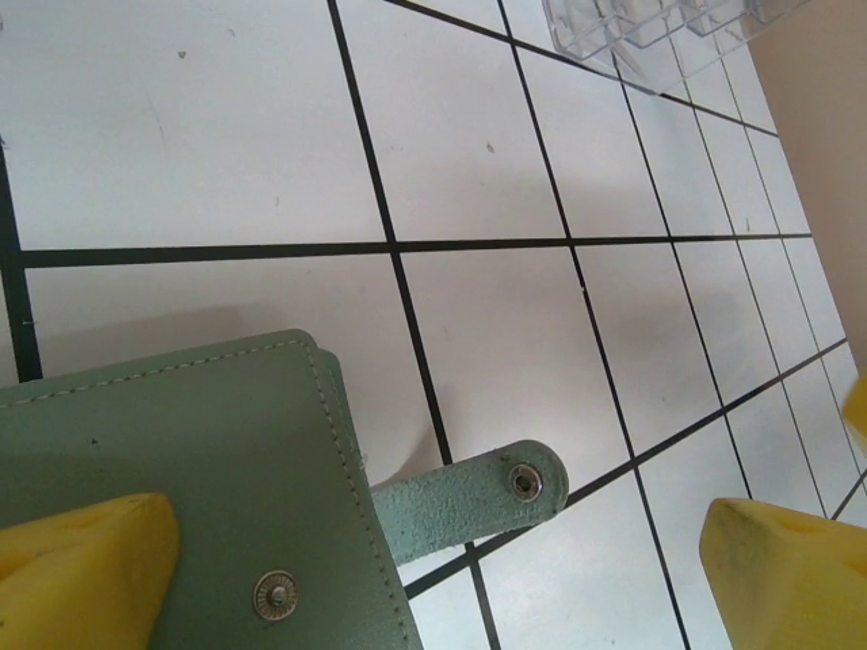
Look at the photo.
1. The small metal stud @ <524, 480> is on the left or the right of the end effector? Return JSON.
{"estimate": "right"}
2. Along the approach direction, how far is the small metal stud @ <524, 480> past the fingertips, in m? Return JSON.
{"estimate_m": 0.03}
